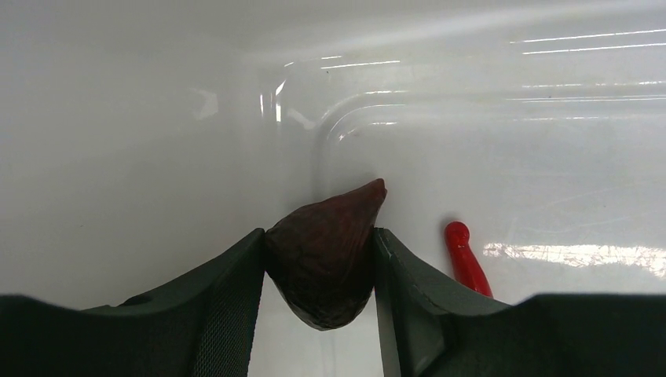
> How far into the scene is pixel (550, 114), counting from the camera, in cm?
12.8 cm
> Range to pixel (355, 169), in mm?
153 mm
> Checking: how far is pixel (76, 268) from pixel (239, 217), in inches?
5.3 in
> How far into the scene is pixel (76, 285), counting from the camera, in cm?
22.7 cm
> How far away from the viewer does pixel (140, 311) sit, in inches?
2.3 in
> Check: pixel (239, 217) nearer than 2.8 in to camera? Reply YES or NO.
NO
